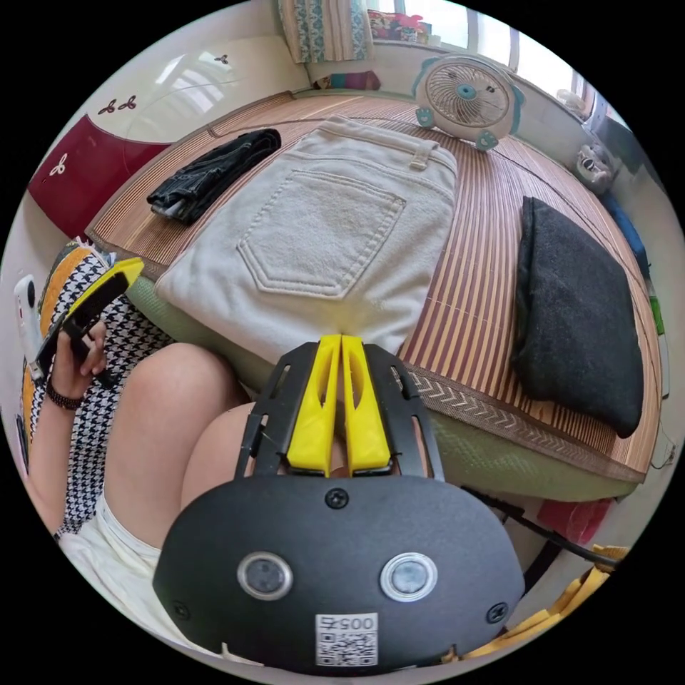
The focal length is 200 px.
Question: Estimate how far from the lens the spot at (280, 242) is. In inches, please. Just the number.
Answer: 6.7

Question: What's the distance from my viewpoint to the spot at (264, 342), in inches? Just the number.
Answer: 6.8

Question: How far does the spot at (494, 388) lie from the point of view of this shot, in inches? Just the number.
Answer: 6.4

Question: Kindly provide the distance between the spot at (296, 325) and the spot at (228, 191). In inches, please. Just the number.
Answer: 13.1

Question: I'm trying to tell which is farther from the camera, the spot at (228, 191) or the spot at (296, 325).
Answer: spot at (228, 191)

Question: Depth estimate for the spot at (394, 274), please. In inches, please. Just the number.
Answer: 6.5

